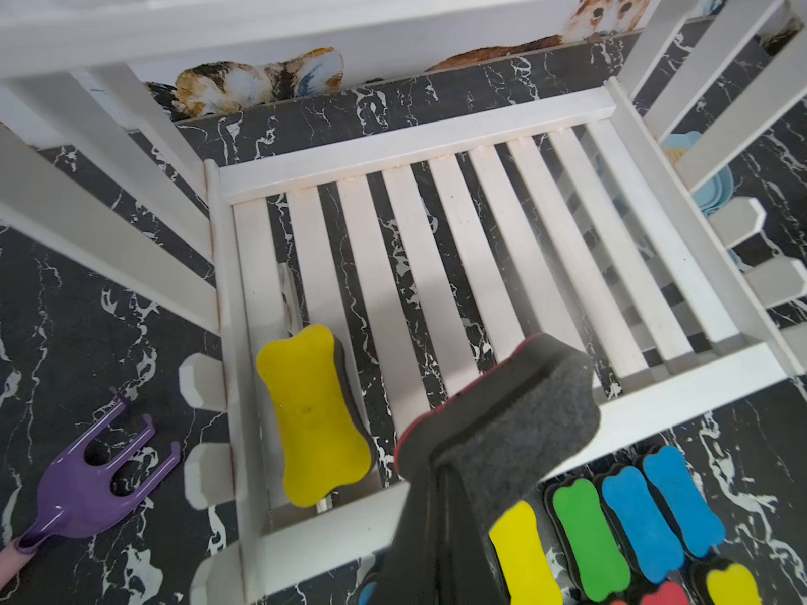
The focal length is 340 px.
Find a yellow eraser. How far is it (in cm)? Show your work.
Position in the image: (314, 419)
Opposite edges: (287, 339), (336, 488)
Size in the image = sqrt((336 - 287)^2 + (488 - 339)^2) = 157 px
Physical size ≈ 6.6 cm
Distance = focal length * physical size / size in the image = 340 * 6.6 / 157 = 14.3 cm
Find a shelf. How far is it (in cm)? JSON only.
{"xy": [416, 144], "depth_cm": 21.7}
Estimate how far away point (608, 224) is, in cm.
21.7
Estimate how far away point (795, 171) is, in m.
0.423
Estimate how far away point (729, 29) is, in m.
0.173
